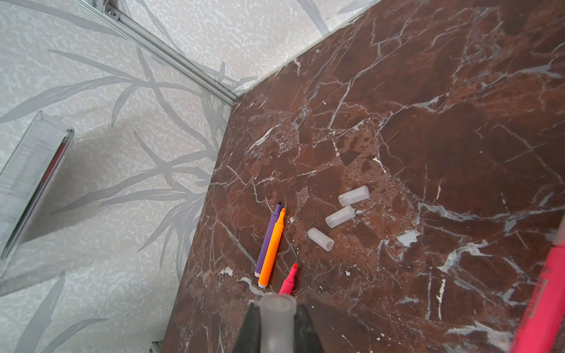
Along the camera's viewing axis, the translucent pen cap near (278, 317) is 9 centimetres out.
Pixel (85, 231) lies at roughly 51 centimetres from the camera.
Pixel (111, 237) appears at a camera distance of 55 centimetres.
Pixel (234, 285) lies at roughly 42 centimetres from the camera.
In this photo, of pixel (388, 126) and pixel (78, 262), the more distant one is pixel (78, 262).
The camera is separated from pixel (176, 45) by 64 centimetres.
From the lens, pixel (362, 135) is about 33 centimetres away.
